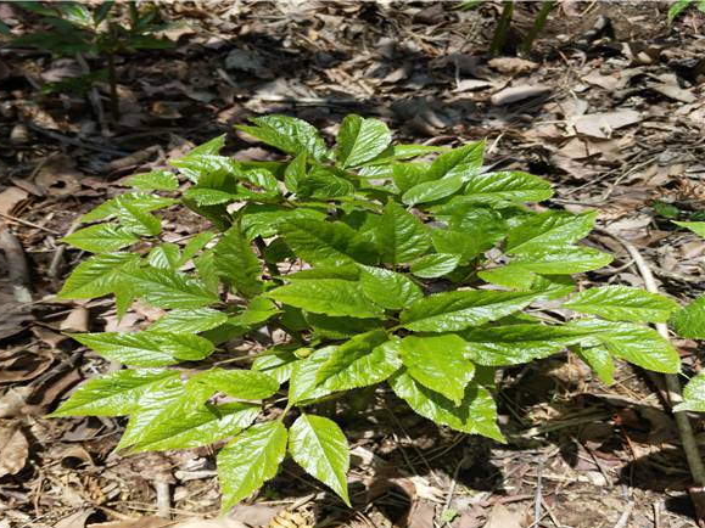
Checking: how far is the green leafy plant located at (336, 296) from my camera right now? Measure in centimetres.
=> 44.2
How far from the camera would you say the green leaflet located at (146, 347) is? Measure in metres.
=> 0.476
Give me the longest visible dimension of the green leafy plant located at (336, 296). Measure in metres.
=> 0.334
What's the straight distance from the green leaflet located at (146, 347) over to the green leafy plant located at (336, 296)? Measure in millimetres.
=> 113
